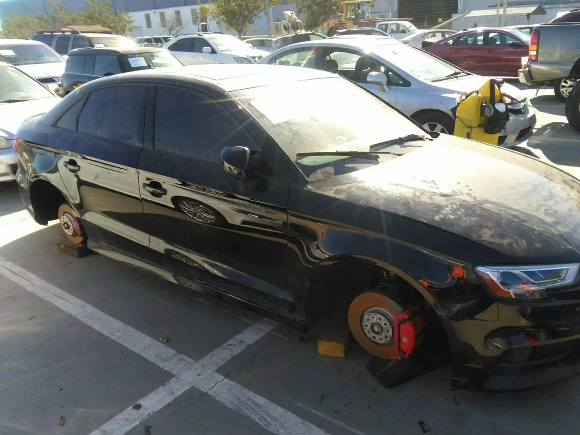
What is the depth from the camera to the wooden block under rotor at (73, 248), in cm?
468.4
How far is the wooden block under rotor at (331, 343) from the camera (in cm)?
312.5
